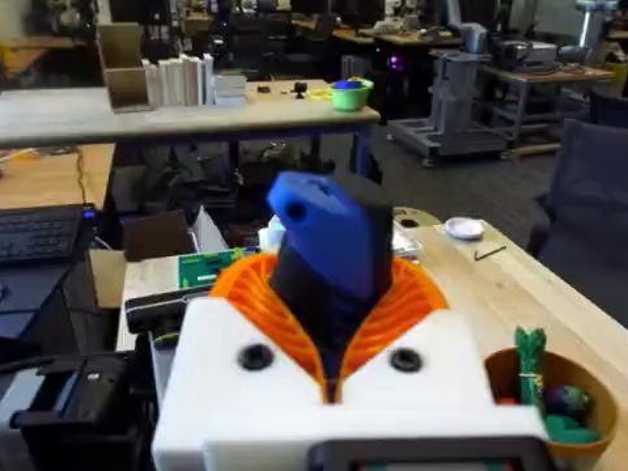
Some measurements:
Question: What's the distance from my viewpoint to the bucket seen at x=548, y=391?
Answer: 54.5cm

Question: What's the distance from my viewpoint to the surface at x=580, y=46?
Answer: 387.7cm

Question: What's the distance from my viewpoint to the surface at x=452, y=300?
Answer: 81.8cm

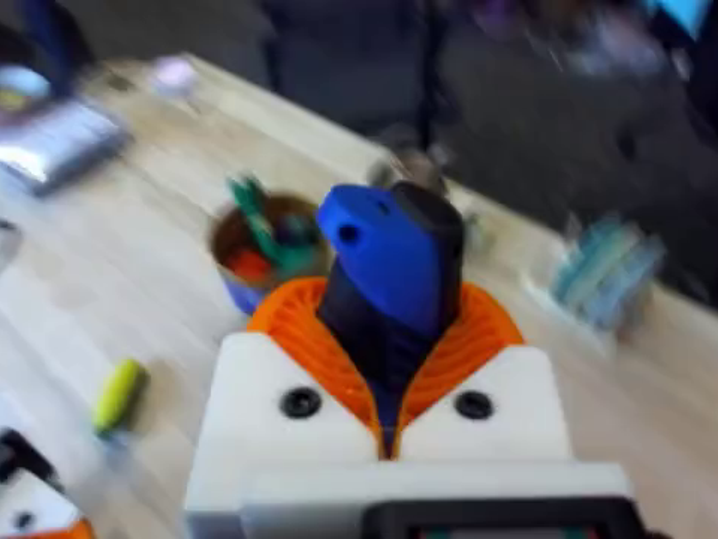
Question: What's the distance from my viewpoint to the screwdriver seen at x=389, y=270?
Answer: 16.5cm

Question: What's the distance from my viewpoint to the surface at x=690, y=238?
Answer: 188.0cm

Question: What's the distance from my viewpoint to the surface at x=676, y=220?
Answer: 194.0cm

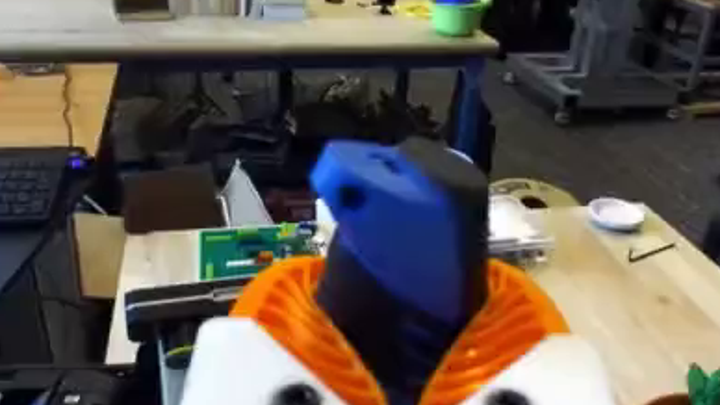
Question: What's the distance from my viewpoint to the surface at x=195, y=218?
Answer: 119.1cm

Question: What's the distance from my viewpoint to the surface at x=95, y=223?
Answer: 115.7cm

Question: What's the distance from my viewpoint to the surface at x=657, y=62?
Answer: 394.8cm

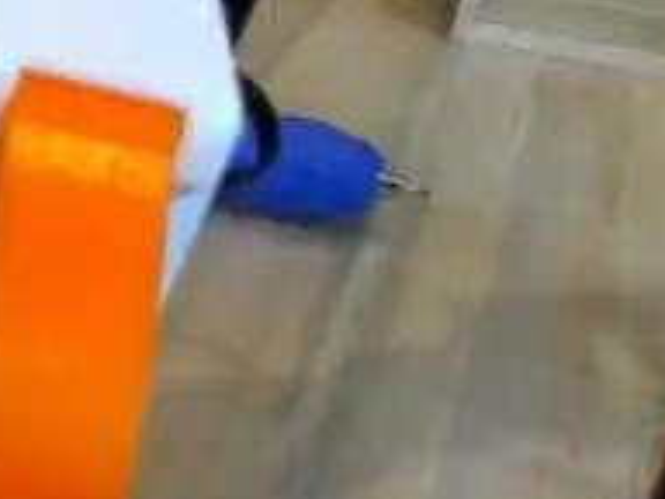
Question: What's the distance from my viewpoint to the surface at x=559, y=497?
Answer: 46.2cm

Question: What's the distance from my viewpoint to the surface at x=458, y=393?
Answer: 50.7cm

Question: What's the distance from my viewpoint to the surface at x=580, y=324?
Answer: 57.0cm

